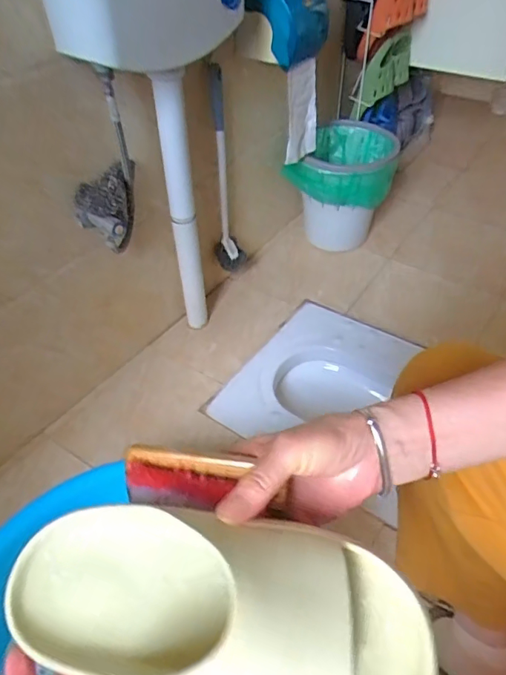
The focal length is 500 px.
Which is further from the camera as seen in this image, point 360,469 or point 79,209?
point 79,209

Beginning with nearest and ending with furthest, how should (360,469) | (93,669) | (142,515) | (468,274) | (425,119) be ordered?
(93,669) → (142,515) → (360,469) → (468,274) → (425,119)

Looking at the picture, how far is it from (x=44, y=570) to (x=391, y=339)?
0.96 meters

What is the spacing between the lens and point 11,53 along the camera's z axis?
65.2 cm

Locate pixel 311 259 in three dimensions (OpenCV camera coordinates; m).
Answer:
(0.153, -0.201, 1.308)

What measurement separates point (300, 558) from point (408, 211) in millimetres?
1343

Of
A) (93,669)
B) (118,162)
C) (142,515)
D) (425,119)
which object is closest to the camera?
(93,669)

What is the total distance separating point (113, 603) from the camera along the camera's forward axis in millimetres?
286

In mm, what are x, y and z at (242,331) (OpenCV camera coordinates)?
(-24, -15, 1196)

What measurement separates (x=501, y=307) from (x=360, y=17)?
0.80 meters

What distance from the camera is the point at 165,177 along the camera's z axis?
928 mm

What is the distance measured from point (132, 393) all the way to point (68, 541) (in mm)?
748

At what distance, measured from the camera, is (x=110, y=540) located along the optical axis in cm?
29.9

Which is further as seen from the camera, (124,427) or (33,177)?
(124,427)

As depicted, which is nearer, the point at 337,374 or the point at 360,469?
the point at 360,469

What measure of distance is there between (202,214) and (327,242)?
42.9 cm

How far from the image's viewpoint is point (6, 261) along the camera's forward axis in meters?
0.77

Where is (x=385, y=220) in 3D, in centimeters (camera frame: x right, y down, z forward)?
(37.4, -33.0, 142.1)

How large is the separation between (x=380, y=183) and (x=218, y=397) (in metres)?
0.63

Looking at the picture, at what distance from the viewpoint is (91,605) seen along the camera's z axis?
0.937ft

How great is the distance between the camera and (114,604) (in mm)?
285

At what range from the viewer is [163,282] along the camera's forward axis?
1110 mm

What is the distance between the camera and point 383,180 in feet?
3.87
